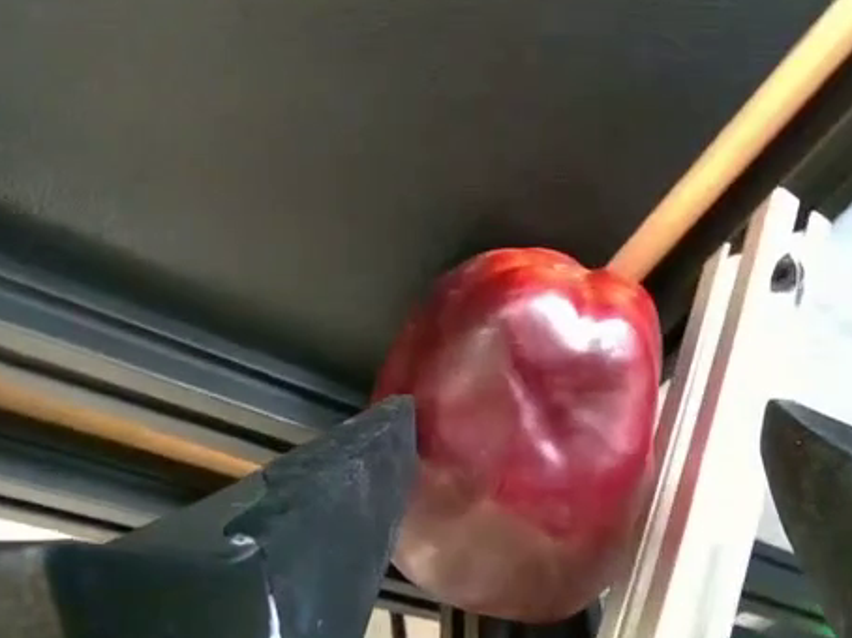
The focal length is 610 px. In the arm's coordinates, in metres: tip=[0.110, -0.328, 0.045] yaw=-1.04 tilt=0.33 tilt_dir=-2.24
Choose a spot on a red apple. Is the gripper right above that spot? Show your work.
Red apple: at (522, 425)
Where the gripper would land: (547, 335)
Error right in the image ≈ -0.007 m
Error up in the image ≈ -0.013 m
Image right, in the arm's axes = (cos(yaw), sin(yaw)) = (cos(-1.04), sin(-1.04)) = (0.506, -0.862)
Image up, in the arm's axes = (-sin(yaw), cos(yaw)) = (0.862, 0.506)
Move = error right × image right + error up × image up = -0.007 × (0.506, -0.862) + (-0.013) × (0.862, 0.506) = (-0.015, -0.001) m
Goal = tip + move = (0.110, -0.328) + (-0.015, -0.001) = (0.095, -0.329) m
Distance to move = √((-0.015)² + (-0.001)²) = 0.015 m
Lined up (within 0.02 m)? 0.015 < 0.02, so yes
